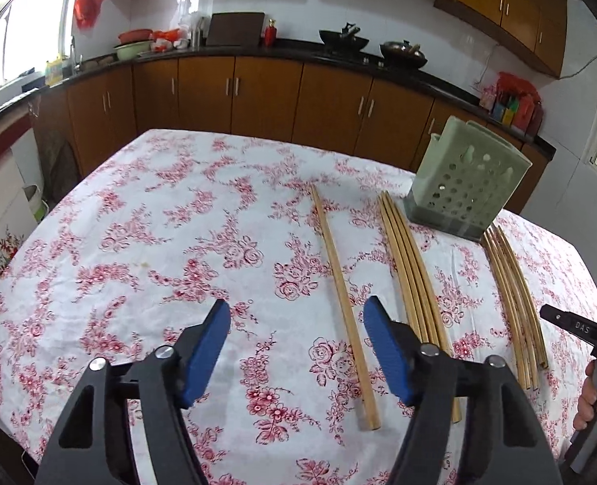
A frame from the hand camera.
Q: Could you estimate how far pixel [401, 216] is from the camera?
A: Approximately 28.8 centimetres.
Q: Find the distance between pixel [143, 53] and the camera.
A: Close to 116.9 centimetres.
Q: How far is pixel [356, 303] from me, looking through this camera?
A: I'd estimate 19.3 centimetres.
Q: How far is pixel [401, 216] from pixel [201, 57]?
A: Estimated: 141.6 centimetres.
